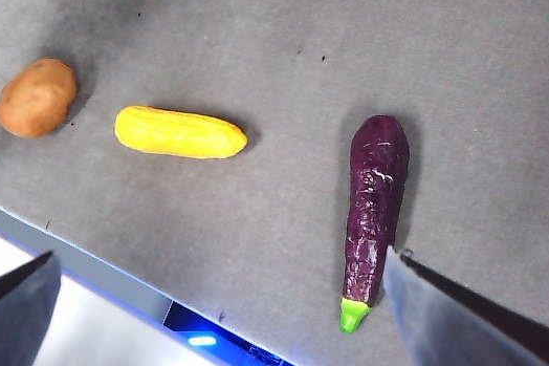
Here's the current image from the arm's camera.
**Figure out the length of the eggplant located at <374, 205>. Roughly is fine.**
~15 cm.

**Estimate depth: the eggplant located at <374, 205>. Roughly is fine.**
~35 cm.

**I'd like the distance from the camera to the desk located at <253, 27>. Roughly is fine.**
~46 cm.

